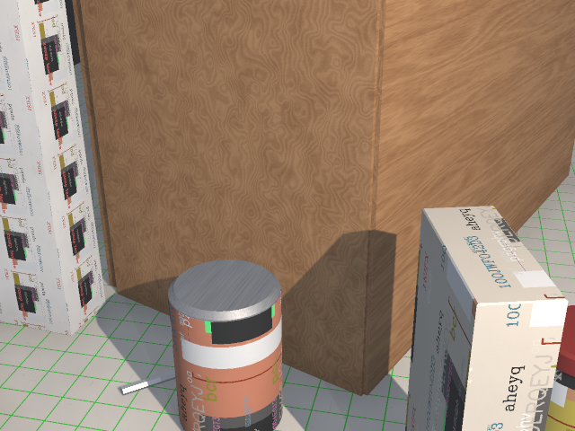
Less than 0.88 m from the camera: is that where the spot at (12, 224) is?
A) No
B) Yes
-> B
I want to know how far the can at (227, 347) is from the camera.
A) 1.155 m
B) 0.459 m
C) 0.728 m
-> B
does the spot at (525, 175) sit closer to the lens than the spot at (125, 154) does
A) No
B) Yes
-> A
